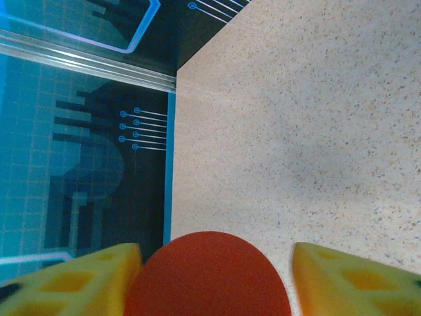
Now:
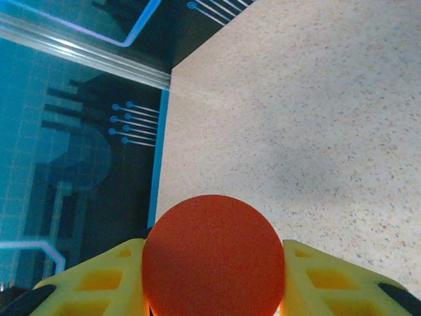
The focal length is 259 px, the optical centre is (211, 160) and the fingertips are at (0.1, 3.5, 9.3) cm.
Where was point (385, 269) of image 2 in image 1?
[418, 269]
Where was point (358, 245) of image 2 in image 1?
[385, 244]
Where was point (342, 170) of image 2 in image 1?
[362, 165]
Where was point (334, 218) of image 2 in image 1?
[357, 217]
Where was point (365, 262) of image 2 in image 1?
[395, 262]
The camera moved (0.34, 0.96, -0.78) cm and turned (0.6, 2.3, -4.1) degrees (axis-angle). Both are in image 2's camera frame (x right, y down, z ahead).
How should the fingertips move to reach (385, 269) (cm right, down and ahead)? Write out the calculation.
In image 1: (418, 269)
Lens distortion: small
Corrected for the turn = (418, 269) rotated by (-0.6, -2.3, 4.1) degrees = (394, 283)
Shift in y = 283 - 269 = 14 px
Pixels from centre = 283 - 160 = 123 px
Depth = (focal length × move down - pixels from centre × move ahead) / shift = (259 × 0.96 - 123 × (-0.78)) / 14 = (248.64 - (-95.94)) / 14 = 344.58 / 14 = 24.6 cm
Right of the camera ≈ 16.8 cm
Down from the camera ≈ 10.5 cm
Offset = (right, down, depth) - fingertips = (16.8, 10.5, 24.6) - (0.1, 3.5, 9.3) = (16.7, 7.0, 15.3) cm
Would the fingertips close on that exact spot? no
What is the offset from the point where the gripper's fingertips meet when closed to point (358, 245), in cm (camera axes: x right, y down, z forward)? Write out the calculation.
In image 1: (385, 244)
Lens distortion: small, but the shift is too small to rely on once the turn is undone
Depth ≈ 27.0 cm
Right of the camera ≈ 15.5 cm
Down from the camera ≈ 8.9 cm
Offset = (right, down, depth) - fingertips = (15.5, 8.9, 27.0) - (0.1, 3.5, 9.3) = (15.4, 5.4, 17.7) cm
Would the fingertips close on that exact spot? no
